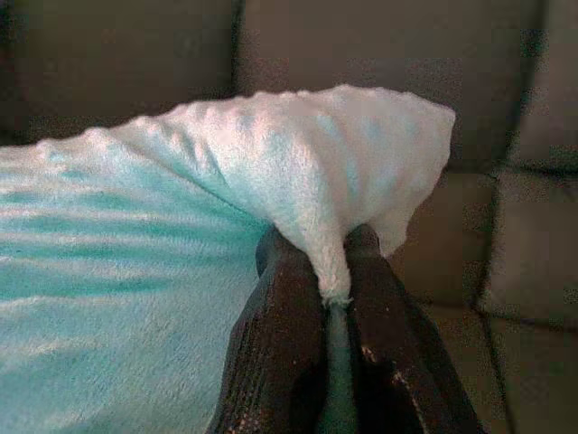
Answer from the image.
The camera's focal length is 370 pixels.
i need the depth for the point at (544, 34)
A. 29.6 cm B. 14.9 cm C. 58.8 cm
C.
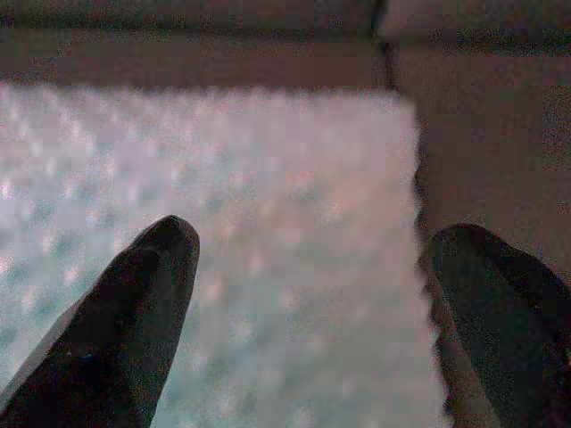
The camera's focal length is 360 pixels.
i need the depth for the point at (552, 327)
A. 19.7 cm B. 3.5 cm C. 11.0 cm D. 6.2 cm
D.
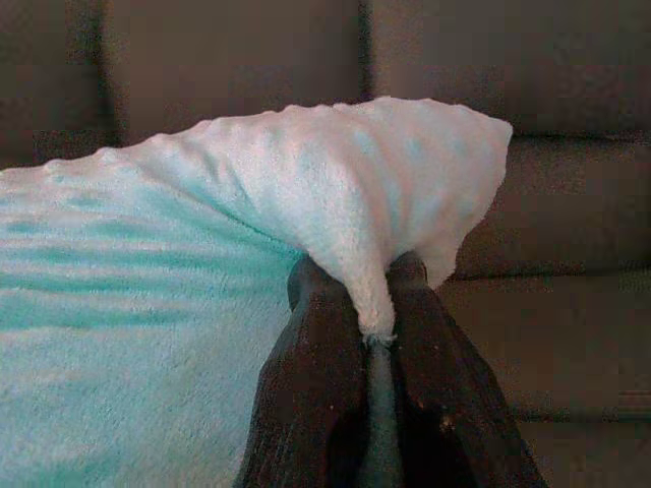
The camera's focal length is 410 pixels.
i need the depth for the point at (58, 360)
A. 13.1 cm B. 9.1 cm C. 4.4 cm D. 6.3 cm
B.
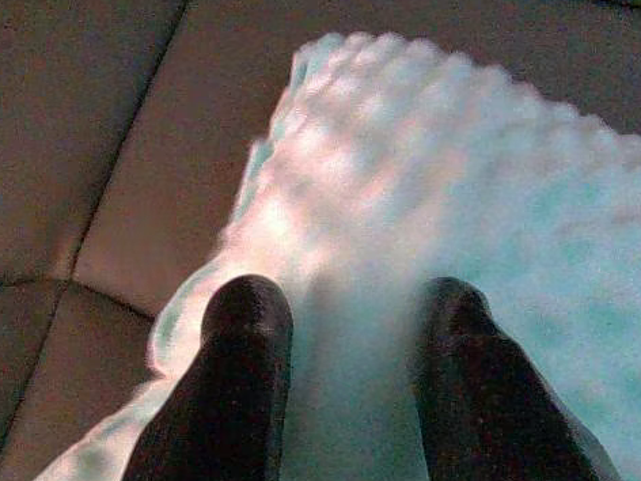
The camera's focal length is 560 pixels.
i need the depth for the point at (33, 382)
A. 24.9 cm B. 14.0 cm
A.
